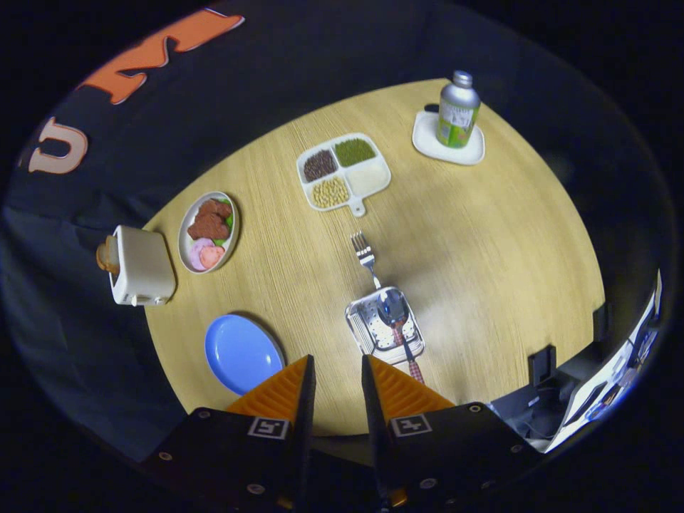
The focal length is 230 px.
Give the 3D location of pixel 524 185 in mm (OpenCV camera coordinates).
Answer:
(320, -147, 297)

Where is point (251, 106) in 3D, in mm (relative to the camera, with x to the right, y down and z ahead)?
(-232, -453, 453)

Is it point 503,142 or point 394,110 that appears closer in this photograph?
point 503,142

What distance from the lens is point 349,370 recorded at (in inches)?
13.21

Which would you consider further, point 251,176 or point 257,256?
point 251,176

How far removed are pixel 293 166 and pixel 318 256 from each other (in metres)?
0.226

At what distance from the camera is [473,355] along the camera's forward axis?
28.4 centimetres

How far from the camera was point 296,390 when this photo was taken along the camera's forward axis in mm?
93

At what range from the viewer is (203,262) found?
17.48 inches

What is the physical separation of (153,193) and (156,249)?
390 mm

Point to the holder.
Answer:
(381, 330)

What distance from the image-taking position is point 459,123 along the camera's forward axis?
258 millimetres

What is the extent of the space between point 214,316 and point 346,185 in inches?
15.86

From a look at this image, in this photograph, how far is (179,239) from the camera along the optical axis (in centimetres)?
46.9

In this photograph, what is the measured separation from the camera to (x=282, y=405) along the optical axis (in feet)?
0.258

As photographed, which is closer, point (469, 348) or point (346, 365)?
point (469, 348)

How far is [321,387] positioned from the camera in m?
0.343

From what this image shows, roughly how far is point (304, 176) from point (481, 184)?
1.026 ft
